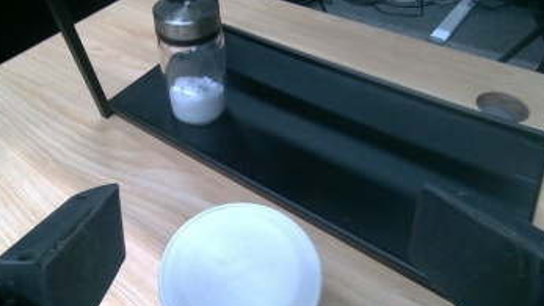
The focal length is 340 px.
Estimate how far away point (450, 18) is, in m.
1.616
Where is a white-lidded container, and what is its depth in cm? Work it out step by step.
Pixel: (242, 264)
Endpoints: (160, 281), (320, 281)
Size in the image = 320 − 160 = 160 px
Real size ≈ 5.3 cm
Depth = focal length × real size ÷ size in the image = 340 × 5.3 ÷ 160 = 11.3 cm
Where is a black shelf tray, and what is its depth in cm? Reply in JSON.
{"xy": [334, 140], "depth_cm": 31.7}
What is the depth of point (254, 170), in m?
0.299
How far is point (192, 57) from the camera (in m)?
0.279
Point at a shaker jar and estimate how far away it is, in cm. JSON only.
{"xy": [185, 13], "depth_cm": 26.4}
